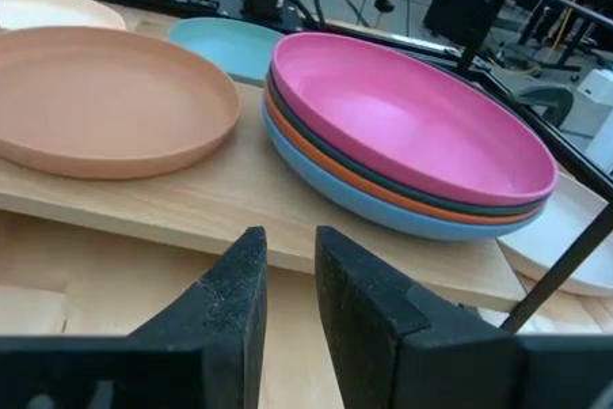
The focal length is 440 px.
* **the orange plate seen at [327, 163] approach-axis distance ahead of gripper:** 12 cm
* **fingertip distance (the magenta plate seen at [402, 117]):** 25 cm
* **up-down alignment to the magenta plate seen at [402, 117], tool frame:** down by 3 cm
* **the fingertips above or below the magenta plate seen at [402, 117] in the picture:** below
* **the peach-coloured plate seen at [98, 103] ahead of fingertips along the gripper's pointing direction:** 20 cm
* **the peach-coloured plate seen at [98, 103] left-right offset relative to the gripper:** left by 12 cm
